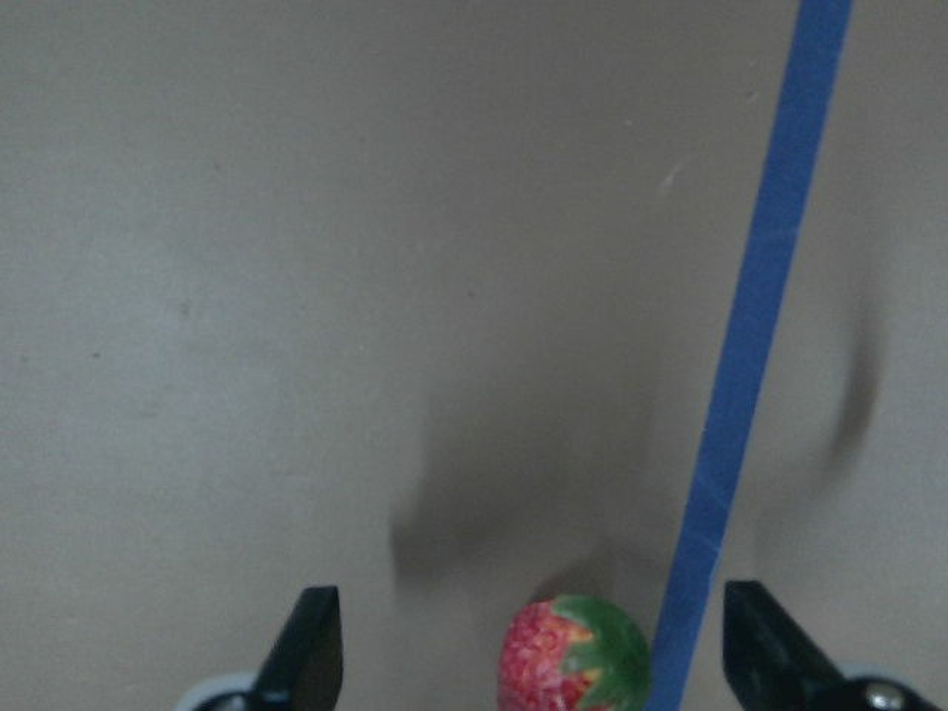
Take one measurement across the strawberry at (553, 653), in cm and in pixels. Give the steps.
Physical size ≈ 3.2 cm
Opposite edges: (502, 653), (648, 653)
Apparent size = 648 − 502 = 146 px
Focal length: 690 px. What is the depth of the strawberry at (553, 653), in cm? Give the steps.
Distance from the camera = focal length × physical size ÷ apparent size = 690 × 3.2 ÷ 146 = 15.1 cm
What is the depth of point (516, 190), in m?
0.14
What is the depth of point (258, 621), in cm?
16.8
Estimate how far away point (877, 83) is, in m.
0.13
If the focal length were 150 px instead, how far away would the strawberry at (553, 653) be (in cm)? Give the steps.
Distance from the camera = focal length × physical size ÷ apparent size = 150 × 3.2 ÷ 146 = 3.3 cm
